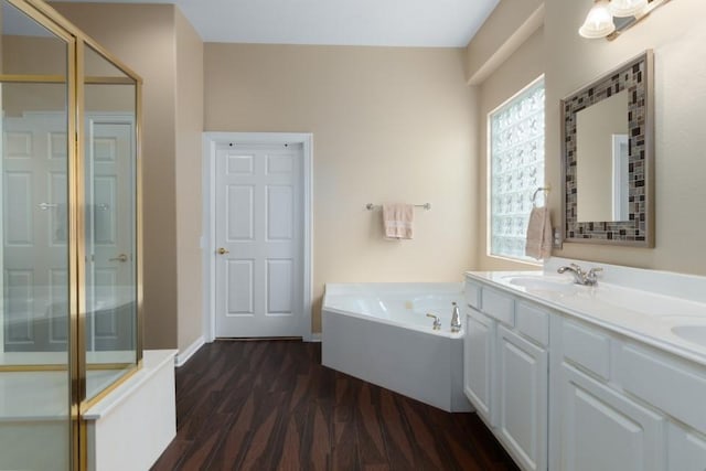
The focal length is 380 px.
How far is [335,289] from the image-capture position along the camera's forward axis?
3645 millimetres

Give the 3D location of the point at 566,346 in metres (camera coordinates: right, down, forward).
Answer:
(0.71, 0.37, 1.27)

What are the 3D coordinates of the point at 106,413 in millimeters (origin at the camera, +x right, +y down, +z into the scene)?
(-923, 665, 1425)

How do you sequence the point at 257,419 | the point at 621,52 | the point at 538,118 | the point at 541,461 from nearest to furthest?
the point at 541,461, the point at 621,52, the point at 257,419, the point at 538,118

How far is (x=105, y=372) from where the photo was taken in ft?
5.28

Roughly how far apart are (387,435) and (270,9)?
10.5ft

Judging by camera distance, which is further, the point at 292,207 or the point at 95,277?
the point at 292,207

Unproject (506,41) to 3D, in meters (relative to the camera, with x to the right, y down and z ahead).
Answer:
(1.15, -1.45, 2.85)

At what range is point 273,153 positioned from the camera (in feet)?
12.4

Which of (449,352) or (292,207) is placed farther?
(292,207)

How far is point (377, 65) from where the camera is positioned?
3.71m

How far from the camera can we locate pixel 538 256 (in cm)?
222

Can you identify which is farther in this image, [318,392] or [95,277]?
[318,392]

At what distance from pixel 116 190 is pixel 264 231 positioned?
2045 millimetres

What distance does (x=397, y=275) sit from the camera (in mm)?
3775

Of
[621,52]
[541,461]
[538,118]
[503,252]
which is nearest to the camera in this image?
[541,461]

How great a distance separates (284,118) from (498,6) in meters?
2.05

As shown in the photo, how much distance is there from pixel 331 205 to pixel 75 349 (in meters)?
2.56

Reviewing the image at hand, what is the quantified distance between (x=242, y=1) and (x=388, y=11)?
46.0 inches

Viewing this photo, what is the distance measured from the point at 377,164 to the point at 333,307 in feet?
4.94

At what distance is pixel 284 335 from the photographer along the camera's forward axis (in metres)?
3.78

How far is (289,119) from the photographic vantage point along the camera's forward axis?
12.1 feet

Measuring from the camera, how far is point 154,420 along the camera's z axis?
1812 mm
